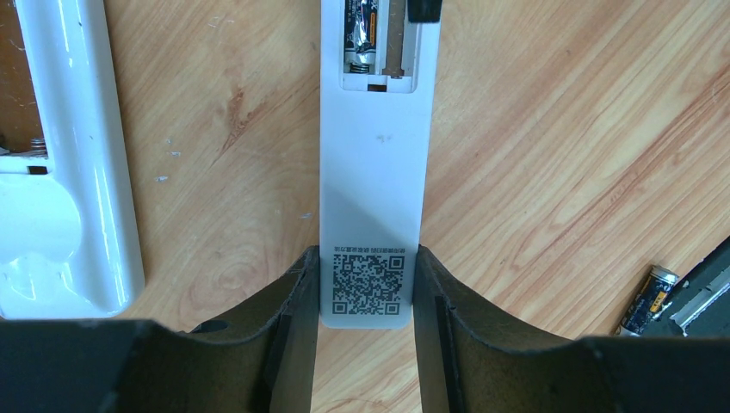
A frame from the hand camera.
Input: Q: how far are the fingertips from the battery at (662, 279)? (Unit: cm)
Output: About 13.8 cm.
